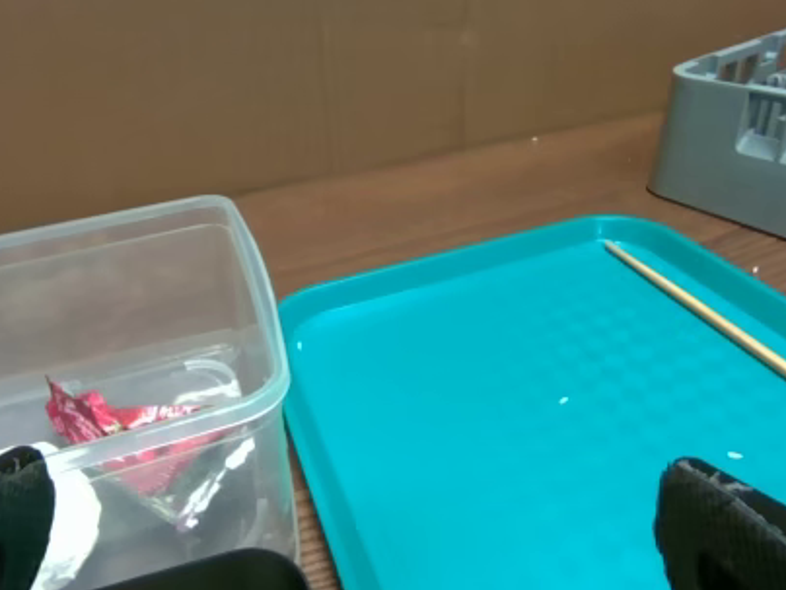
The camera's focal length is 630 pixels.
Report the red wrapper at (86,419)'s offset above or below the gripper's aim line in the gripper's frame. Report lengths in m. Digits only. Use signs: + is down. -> 0.156
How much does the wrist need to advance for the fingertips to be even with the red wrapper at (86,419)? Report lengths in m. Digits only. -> 0.198
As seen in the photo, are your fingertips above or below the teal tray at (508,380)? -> below
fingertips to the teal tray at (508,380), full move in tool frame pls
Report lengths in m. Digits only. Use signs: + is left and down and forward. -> (-0.087, 0.146, 0.221)
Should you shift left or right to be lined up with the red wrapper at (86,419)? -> left
